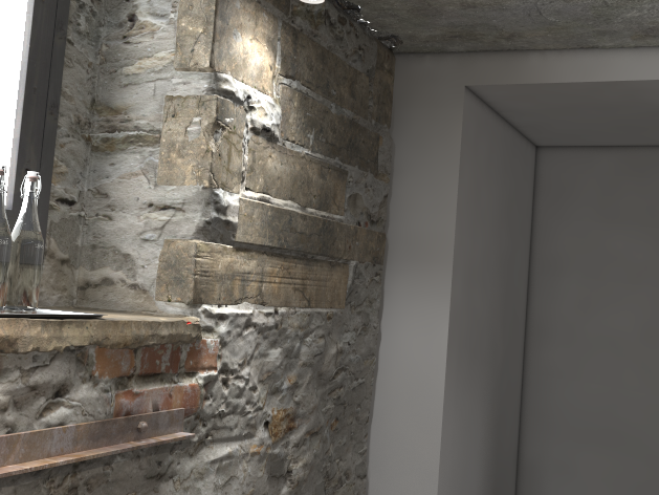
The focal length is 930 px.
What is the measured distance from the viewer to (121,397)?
7.18 feet

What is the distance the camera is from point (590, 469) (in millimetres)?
4625

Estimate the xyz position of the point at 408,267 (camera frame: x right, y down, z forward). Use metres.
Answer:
(0.31, 0.08, 3.66)

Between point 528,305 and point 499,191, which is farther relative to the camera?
point 528,305

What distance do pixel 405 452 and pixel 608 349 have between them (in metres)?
1.53

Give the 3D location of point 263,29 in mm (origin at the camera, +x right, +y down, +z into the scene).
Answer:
(-192, -636, 2717)

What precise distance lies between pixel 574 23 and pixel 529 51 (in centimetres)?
39

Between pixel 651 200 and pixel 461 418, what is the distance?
164cm

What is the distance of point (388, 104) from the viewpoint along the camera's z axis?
365cm

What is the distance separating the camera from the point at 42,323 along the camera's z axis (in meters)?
1.92

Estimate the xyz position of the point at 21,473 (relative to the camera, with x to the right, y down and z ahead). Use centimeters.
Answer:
(-58, 43, 182)

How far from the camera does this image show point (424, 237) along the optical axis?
3642 millimetres

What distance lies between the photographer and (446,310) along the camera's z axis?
3.58 metres

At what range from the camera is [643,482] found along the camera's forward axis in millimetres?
4515

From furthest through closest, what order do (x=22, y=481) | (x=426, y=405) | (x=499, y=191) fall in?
(x=499, y=191) → (x=426, y=405) → (x=22, y=481)

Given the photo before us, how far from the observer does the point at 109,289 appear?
2567mm

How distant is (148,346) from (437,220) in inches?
64.8

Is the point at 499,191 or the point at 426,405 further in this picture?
the point at 499,191

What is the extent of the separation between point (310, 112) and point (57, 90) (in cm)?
86

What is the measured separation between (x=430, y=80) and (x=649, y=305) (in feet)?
5.80

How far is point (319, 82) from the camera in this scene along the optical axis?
10.1ft

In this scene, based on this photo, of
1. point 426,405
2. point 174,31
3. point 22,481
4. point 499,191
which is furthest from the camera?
point 499,191

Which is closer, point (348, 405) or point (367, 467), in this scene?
point (348, 405)
